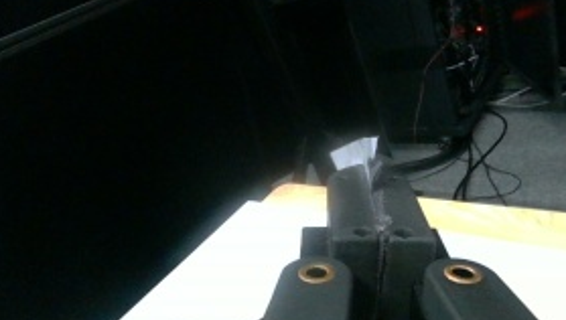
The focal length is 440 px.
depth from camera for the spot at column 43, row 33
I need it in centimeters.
108.1 centimeters.
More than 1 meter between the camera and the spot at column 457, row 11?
Yes.
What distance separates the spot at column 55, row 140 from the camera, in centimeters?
109.4 centimeters.
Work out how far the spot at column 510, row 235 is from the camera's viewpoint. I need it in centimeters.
45.9 centimeters.
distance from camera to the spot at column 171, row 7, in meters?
1.311 meters.
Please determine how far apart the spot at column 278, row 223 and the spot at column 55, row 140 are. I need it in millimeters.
717 millimeters.
